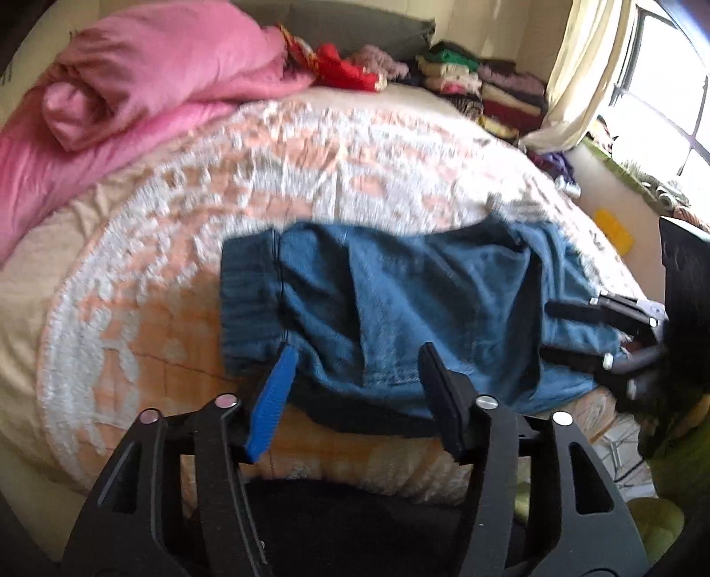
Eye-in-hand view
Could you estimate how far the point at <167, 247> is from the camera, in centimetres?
20.8 centimetres.
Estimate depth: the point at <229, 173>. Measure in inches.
11.7 inches.
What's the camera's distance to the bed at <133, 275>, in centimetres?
17.7 centimetres.
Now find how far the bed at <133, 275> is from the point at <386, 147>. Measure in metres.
0.413 metres.
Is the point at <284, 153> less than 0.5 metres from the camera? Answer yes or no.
Yes.
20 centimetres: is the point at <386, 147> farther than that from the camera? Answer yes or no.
Yes.
